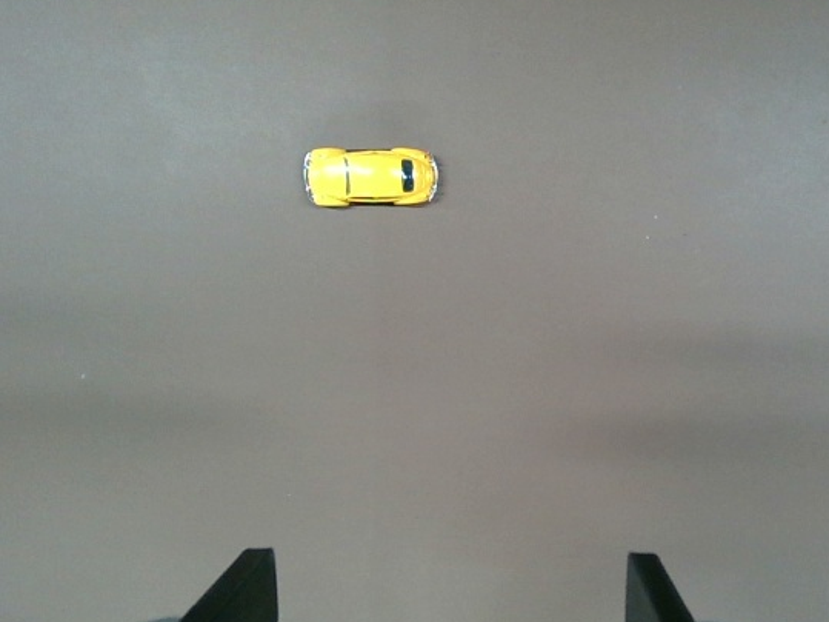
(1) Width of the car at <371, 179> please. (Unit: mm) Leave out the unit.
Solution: 43
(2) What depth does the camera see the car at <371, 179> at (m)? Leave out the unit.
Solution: 0.485
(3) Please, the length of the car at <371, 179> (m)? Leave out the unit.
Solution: 0.113
